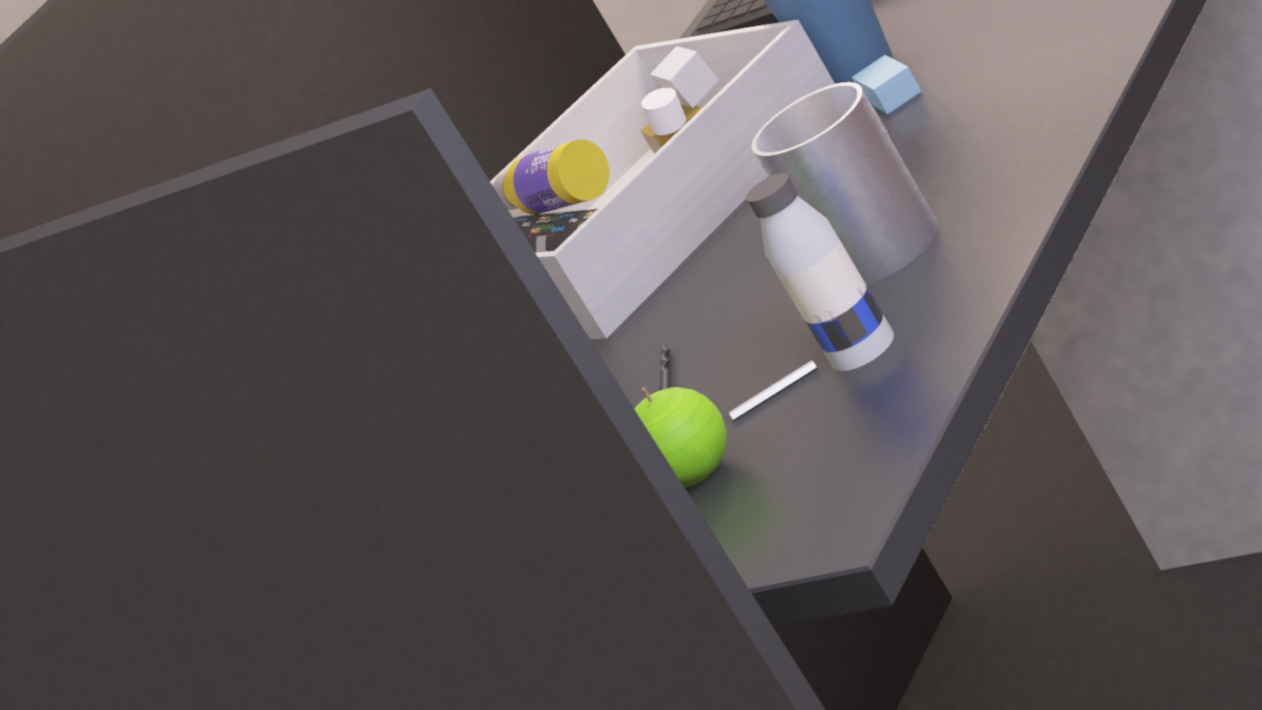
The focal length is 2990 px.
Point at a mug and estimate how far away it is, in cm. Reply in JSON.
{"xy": [850, 177], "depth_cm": 196.7}
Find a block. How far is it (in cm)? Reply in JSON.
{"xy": [887, 84], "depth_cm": 223.4}
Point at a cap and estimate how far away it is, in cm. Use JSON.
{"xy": [663, 111], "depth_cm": 229.8}
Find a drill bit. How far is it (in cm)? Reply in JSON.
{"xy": [664, 368], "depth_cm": 204.9}
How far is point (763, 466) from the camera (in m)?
1.857
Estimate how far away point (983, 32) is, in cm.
227.6
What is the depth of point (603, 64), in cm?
303.8
